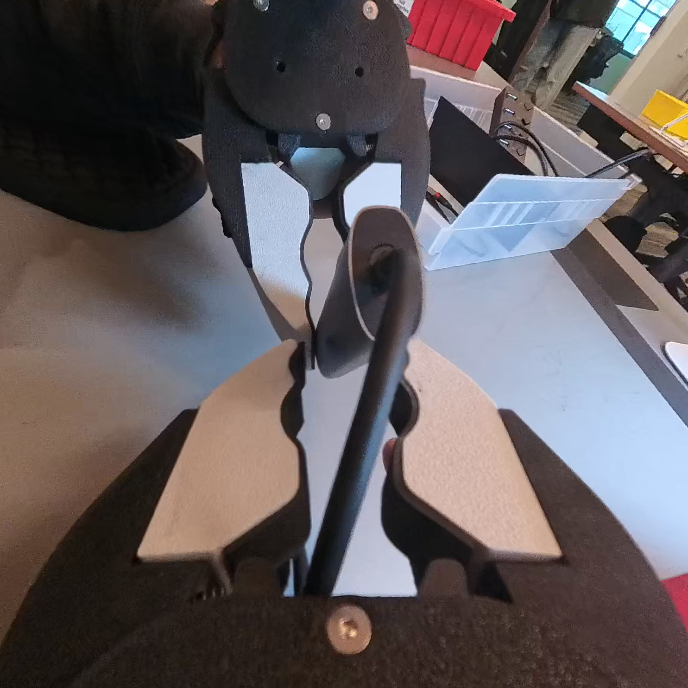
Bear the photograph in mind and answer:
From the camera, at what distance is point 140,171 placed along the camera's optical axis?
28.7cm

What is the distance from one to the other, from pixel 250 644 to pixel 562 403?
0.316 metres

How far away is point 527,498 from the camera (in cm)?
6.9

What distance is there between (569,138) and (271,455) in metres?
0.569

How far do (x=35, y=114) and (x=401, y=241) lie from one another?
319mm

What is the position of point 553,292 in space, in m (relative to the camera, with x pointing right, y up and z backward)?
(0.235, 0.055, -0.416)

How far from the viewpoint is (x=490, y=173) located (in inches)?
16.75

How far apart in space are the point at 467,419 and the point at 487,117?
0.568 m

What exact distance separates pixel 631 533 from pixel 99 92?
0.448 meters

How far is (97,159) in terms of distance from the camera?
0.279m

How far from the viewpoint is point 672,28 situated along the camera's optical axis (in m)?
3.796

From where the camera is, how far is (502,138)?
1.500 ft

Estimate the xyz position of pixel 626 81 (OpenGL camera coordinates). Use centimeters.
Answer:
(305.4, 279.5, -415.9)

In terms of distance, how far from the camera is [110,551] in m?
0.061

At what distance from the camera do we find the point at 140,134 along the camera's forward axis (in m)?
0.319

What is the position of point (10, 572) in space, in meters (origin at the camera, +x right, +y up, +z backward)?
(-0.123, -0.085, -0.135)

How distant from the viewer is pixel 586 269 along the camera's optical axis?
48.6cm
